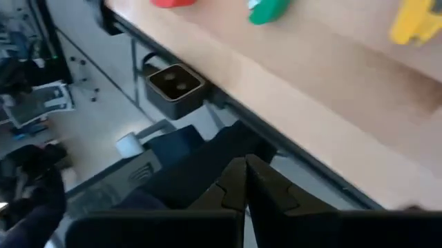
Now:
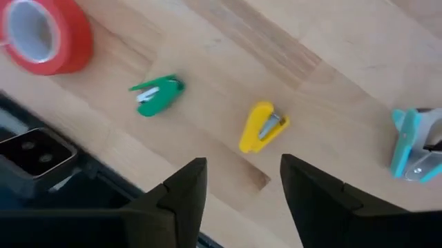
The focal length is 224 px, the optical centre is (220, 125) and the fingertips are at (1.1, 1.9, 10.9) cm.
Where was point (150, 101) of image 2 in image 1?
[262, 3]
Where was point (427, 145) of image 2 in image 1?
out of view
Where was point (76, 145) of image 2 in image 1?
[204, 77]
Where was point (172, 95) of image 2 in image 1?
out of view
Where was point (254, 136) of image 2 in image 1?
[421, 13]
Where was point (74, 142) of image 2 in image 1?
[202, 75]
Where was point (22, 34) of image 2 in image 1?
out of view
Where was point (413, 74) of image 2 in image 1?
out of view
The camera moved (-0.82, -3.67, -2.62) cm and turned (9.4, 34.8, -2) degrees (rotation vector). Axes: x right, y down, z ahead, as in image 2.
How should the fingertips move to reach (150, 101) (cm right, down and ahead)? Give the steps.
In image 1: (262, 3)
Lens distortion: small
With the camera's turn undone = (262, 3) rotated by (-9.4, -34.8, 2) degrees = (125, 40)
Disparity in y = 40 - 101 = -61 px
Pixels from centre = 40 - 125 = -85 px
Depth = (focal length × move down - pixels from centre × move ahead) / disparity = (224 × (-3.67) - (-85) × (-2.62)) / (-61) = (-822.08 - 222.7) / (-61) = -1044.78 / (-61) = 17.1 cm
Right of the camera = (x - centre x) × depth / focal length = (150 - 220) × 17.1 / 224 = -5.3 cm
Down from the camera = (y - centre y) × depth / focal length = (101 - 125) × 17.1 / 224 = -1.8 cm
From the fingertips = (right, down, depth) - fingertips = (-5.3, -1.8, 17.1) - (1.1, 1.9, 10.9) = (-6.4, -3.7, 6.2) cm
Would closing now pinch that exact spot? no
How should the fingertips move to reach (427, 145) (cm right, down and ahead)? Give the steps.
In image 1: out of view, so can't triangulate
Depth by eye ≈ 14.9 cm
Right of the camera ≈ 14.0 cm
Down from the camera ≈ 1.3 cm
From the fingertips = (right, down, depth) - fingertips = (14.0, 1.3, 14.9) - (1.1, 1.9, 10.9) = (12.9, -0.6, 4.0) cm
Would closing now pinch that exact spot? no
